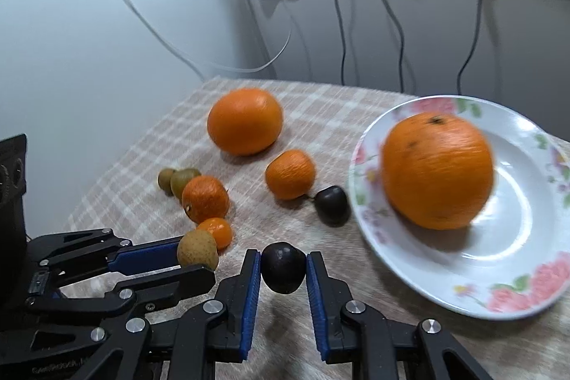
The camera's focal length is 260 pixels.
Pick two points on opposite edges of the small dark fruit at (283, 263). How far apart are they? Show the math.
Physical span ~ 2.6 cm
Edge pixels: (283, 241), (283, 294)
Span in pixels = 294 - 241 = 53 px
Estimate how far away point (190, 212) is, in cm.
18.7
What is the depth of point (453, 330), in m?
0.098
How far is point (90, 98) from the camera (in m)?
0.298
